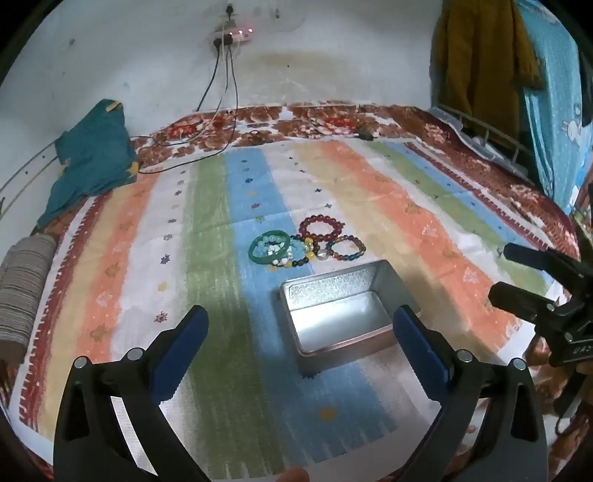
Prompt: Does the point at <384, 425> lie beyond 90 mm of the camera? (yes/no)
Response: yes

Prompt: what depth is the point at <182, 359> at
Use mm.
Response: 77

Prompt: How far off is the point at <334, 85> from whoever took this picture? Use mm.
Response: 920

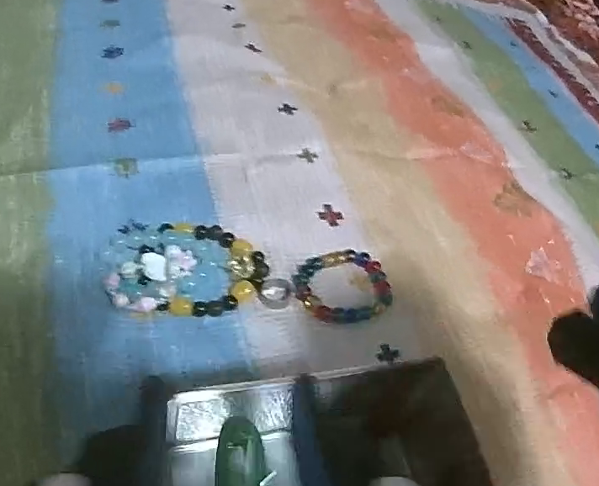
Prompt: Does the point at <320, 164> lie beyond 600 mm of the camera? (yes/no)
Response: no

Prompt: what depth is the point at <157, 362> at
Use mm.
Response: 278

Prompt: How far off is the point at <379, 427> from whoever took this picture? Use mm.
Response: 270

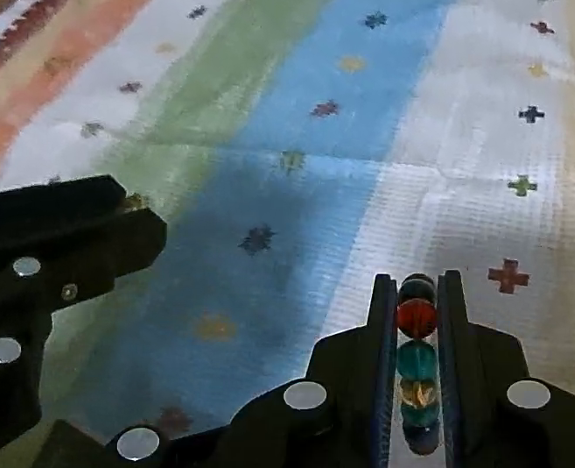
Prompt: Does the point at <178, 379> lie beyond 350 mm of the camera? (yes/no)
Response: no

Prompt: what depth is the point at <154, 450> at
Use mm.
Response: 74

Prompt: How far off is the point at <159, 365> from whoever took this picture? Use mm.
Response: 280

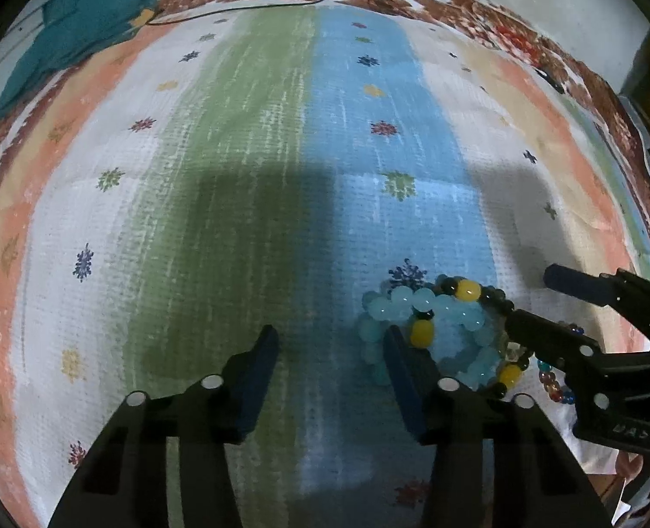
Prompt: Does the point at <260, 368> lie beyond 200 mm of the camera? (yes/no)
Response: no

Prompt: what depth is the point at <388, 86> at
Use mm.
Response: 198

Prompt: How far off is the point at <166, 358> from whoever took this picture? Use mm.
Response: 103

